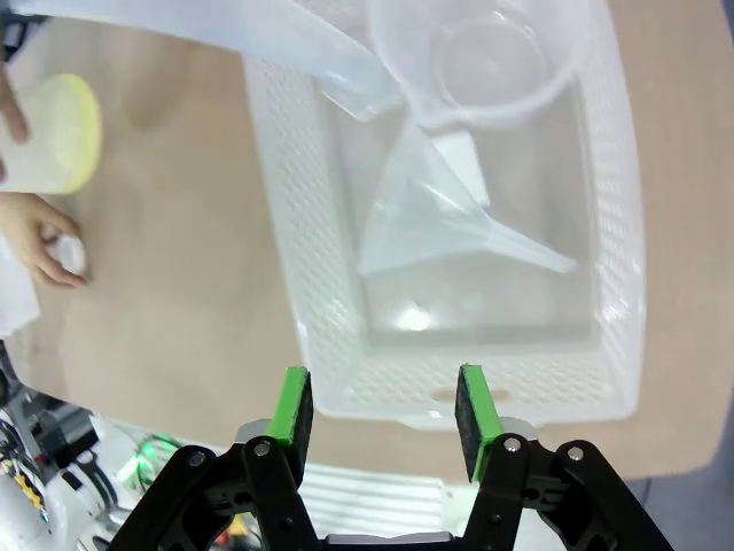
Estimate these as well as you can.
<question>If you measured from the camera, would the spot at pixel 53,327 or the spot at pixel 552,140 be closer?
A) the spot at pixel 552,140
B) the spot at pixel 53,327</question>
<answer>A</answer>
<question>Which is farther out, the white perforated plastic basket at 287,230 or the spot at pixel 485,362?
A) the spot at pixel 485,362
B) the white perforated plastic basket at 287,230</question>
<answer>A</answer>
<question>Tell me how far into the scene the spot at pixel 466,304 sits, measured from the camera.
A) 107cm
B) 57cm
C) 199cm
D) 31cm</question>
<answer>D</answer>
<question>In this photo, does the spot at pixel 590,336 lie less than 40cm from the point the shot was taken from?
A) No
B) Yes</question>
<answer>B</answer>
